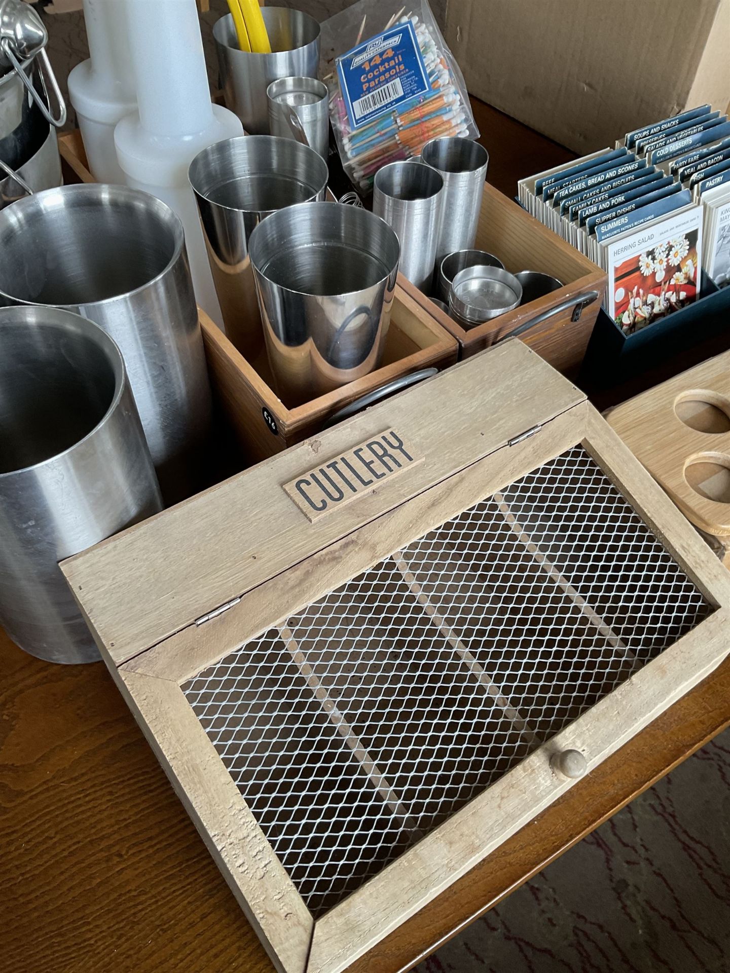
A gripper closing on the small steel pot near column 483, row 295 needs an opening of about 0.056m.
The overall length of the hinged wooden lid works out to 0.318m.
The maximum extent of the wire mesh panel is roughly 0.289m.
The physical width of the stainless steel tumbler near column 242, row 207 comes out to 0.087m.
